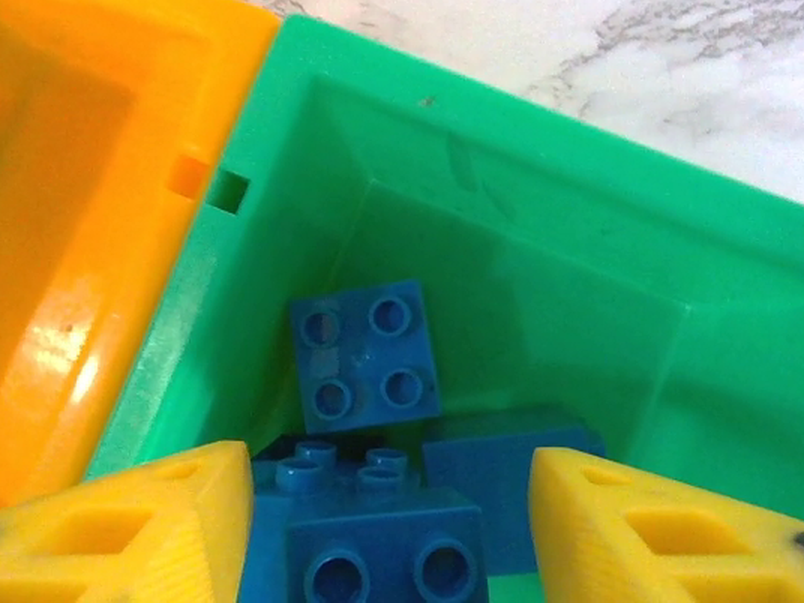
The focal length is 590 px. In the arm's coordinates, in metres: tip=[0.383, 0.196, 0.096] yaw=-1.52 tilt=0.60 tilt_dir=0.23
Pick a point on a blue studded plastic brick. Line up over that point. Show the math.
Blue studded plastic brick: pixel (374, 549)
Where the gripper would land: (413, 438)
Error right in the picture ≈ -0.002 m
Error up in the picture ≈ -0.011 m
Picture right, in the arm's axes = (cos(yaw), sin(yaw)) = (cos(-1.52), sin(-1.52)) = (0.051, -0.999)
Picture up, in the arm's axes = (-sin(yaw), cos(yaw)) = (0.999, 0.051)
Move = error right * picture right + error up * picture up = -0.002 * (0.051, -0.999) + (-0.011) * (0.999, 0.051) = (-0.011, 0.001) m
Goal = tip + move = (0.383, 0.196) + (-0.011, 0.001) = (0.372, 0.197) m
Distance to move = sqrt((-0.011)^2 + 0.001^2) = 0.011 m
Lined up already (within 0.02 m)? 0.011 < 0.02, so yes
